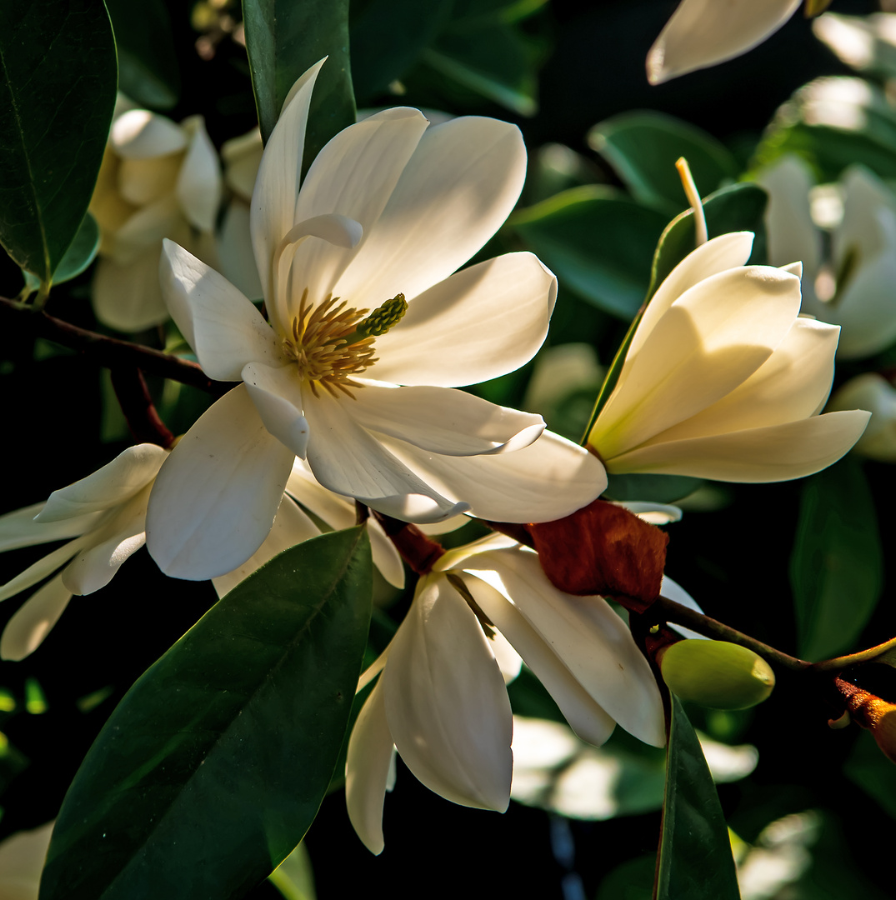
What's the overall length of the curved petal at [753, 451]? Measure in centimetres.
Approx. 4.2cm.
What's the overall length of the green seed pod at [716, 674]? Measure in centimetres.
Approx. 1.7cm.
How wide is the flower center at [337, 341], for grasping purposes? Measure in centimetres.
Approx. 2.0cm.
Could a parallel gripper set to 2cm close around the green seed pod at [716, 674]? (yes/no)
Yes.
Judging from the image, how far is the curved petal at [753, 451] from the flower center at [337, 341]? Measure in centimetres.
Approx. 7.5cm.
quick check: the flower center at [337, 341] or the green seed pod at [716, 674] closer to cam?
The green seed pod.
